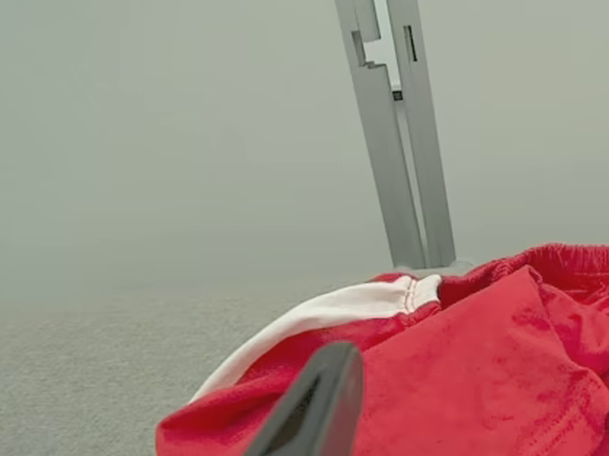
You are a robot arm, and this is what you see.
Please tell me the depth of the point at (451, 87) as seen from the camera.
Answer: 0.741 m
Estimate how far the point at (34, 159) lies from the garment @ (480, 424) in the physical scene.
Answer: 0.794 m
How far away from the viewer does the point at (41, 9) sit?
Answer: 0.862 m
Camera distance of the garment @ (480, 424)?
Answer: 0.245 m
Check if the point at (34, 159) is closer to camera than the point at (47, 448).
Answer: no
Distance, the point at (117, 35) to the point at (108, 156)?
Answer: 0.136 m
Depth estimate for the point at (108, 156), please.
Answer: 0.902 m
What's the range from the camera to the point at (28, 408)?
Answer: 0.434 m
